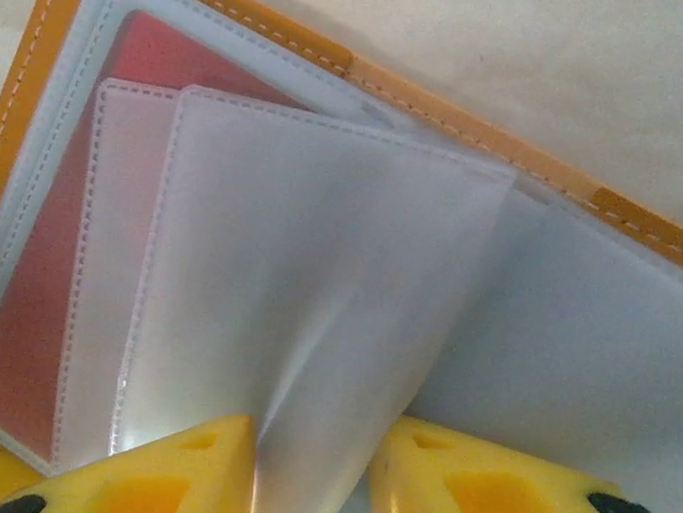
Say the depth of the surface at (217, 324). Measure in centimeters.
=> Around 8.9 cm
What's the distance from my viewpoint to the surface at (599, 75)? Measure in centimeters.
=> Around 8.2 cm
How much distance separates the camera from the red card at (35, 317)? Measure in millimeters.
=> Around 101 mm
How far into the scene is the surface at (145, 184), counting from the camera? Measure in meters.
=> Around 0.091 m
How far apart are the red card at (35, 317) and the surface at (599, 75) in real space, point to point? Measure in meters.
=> Around 0.108 m
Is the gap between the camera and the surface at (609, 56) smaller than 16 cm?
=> Yes
